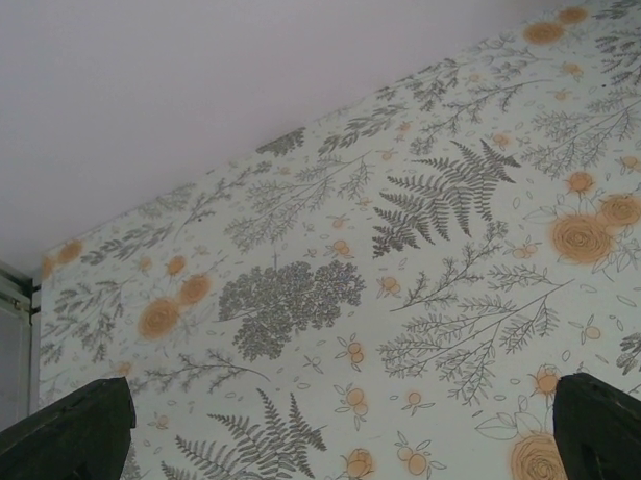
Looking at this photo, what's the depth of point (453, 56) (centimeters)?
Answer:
Its depth is about 50.0 cm.
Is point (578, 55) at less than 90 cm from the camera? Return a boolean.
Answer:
true
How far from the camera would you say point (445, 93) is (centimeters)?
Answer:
Depth: 47.3 cm.
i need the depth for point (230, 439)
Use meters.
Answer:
Depth: 0.336 m.
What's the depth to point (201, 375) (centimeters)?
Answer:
Roughly 37.1 cm from the viewpoint.
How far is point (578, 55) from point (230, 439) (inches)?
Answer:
About 19.1 in, straight-line.
